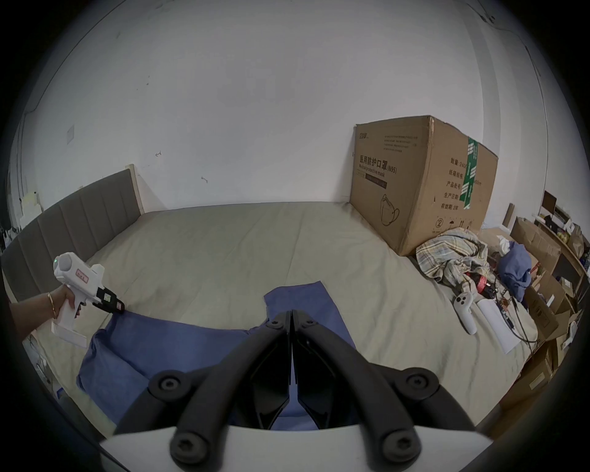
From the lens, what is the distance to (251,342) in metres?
0.070

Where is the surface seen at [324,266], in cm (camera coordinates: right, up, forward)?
(8.9, -9.2, 51.7)

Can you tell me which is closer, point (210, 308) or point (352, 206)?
point (210, 308)

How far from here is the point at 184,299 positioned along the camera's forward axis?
0.379m

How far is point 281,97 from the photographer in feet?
2.494

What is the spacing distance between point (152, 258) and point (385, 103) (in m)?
1.436

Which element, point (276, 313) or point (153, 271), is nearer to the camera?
point (276, 313)

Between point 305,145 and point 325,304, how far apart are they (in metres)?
0.855

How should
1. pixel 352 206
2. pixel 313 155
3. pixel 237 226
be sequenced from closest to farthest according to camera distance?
1. pixel 237 226
2. pixel 313 155
3. pixel 352 206

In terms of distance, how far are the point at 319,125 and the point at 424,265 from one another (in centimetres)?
86.8

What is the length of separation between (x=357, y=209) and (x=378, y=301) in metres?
0.663

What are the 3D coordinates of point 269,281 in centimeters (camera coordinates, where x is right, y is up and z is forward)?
(-7.0, -12.1, 46.1)

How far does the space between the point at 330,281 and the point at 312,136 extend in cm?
80.7

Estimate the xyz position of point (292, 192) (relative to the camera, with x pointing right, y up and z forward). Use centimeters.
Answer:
(-2.0, 26.7, 104.5)

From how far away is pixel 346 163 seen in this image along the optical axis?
3.187ft

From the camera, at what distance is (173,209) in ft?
3.224

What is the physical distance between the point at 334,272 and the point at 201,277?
0.392 metres

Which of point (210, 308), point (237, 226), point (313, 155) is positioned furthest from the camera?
point (313, 155)

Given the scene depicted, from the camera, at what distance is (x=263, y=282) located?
17.95 inches

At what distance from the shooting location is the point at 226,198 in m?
1.026

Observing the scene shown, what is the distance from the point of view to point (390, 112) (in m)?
0.799

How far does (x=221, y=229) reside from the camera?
724 mm
